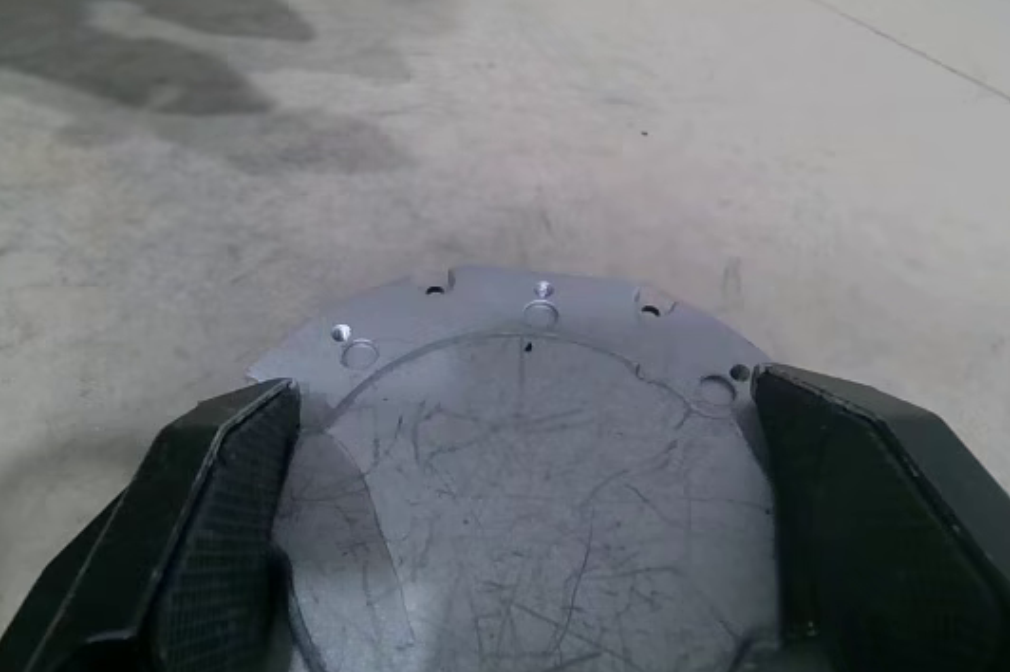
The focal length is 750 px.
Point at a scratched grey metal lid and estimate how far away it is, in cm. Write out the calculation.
Location: (528, 522)
Endpoints: (277, 540), (772, 526)
Apparent size = sqrt((772 - 277)^2 + (540 - 526)^2) = 495 px
Physical size ≈ 6.0 cm
Depth = focal length * physical size / apparent size = 750 * 6.0 / 495 = 9.1 cm
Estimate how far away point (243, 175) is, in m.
0.187
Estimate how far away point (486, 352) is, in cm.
11.2
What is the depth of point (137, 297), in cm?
16.1
